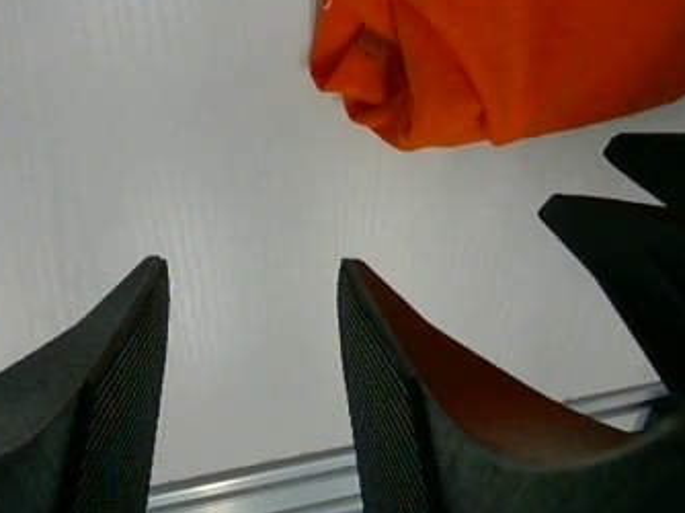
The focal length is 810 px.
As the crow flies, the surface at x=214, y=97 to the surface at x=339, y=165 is 6 cm.
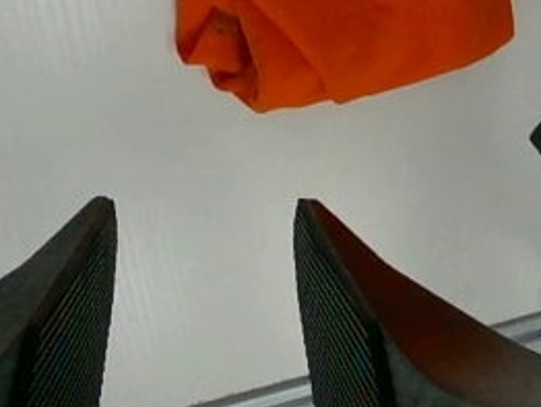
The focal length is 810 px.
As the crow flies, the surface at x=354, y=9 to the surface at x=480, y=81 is 11 cm.
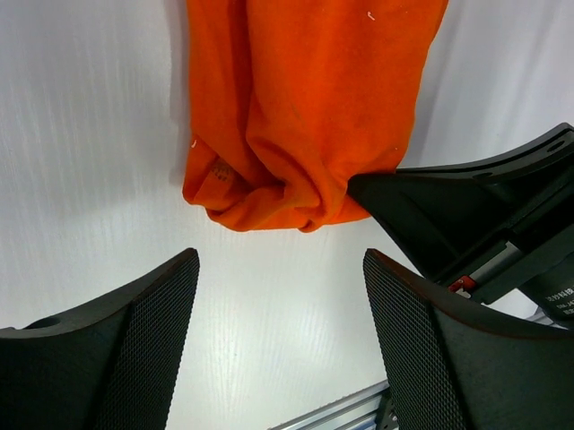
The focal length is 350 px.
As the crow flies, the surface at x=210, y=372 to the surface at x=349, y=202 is 15 cm.
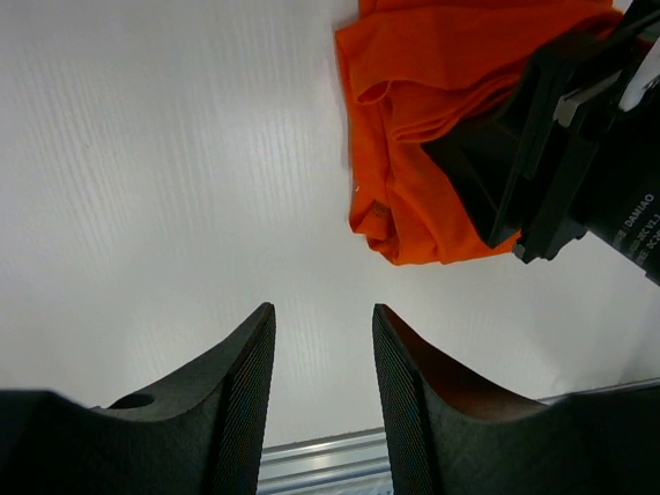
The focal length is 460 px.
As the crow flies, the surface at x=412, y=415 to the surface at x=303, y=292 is 25 cm.
